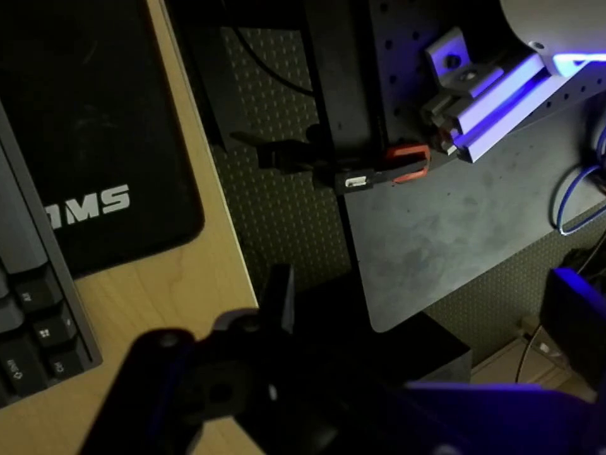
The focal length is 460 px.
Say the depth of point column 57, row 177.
25.8cm from the camera.
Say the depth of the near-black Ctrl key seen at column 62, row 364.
26.7cm from the camera.
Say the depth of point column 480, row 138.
34.8cm from the camera.
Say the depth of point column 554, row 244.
194.8cm from the camera.
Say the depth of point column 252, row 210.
119.3cm from the camera.
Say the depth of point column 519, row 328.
206.4cm from the camera.
